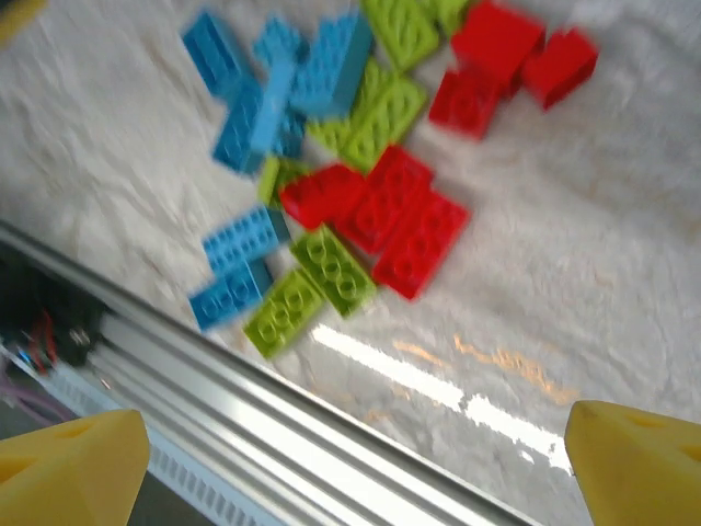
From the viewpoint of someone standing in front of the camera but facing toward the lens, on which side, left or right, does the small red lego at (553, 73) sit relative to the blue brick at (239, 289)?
Left
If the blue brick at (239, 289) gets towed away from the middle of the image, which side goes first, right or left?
Left
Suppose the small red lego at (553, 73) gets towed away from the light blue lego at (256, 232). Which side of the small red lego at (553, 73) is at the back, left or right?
Left
